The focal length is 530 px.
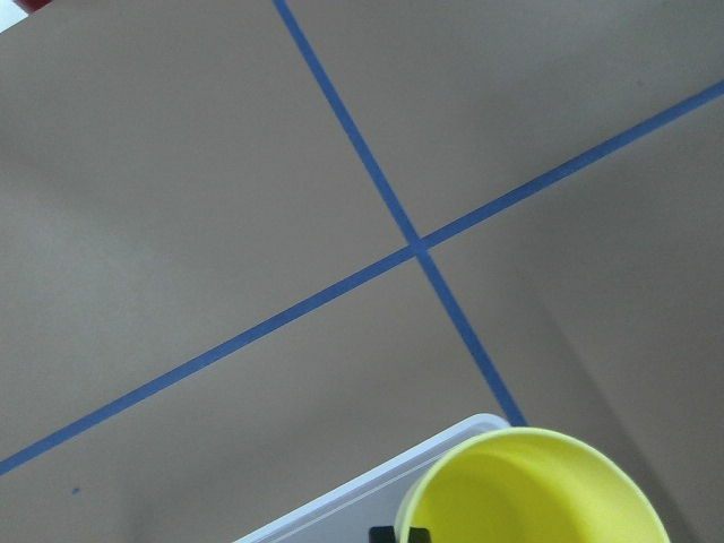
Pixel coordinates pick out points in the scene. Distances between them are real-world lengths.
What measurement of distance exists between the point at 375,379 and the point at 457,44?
27.3 cm

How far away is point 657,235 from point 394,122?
0.210m

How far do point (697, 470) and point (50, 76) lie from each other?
0.615m

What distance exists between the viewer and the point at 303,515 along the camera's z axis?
0.361 meters

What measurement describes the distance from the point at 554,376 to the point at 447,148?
185 mm

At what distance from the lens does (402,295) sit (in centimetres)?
38.6

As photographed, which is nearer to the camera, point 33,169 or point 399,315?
point 399,315

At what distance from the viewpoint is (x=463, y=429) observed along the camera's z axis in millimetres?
352

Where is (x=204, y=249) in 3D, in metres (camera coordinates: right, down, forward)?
(-0.128, -0.020, 0.424)

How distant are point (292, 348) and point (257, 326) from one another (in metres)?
0.034

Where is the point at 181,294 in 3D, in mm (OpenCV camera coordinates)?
(-144, 16, 419)

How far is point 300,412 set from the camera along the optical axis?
1.249 ft

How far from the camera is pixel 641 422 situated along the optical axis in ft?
1.111

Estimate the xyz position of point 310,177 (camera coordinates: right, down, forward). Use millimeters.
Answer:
(-42, -78, 422)

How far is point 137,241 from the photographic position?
0.437 metres

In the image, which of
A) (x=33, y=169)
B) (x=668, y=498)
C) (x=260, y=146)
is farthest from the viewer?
(x=33, y=169)

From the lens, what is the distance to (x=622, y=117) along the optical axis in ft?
1.266

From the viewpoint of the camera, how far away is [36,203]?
0.465 meters

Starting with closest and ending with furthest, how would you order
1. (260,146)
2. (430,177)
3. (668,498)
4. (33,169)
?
1. (668,498)
2. (430,177)
3. (260,146)
4. (33,169)

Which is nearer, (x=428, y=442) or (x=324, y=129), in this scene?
(x=428, y=442)

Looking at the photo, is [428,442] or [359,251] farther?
[359,251]

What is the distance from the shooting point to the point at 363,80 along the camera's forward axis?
43.2cm

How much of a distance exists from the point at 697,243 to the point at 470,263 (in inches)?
5.99
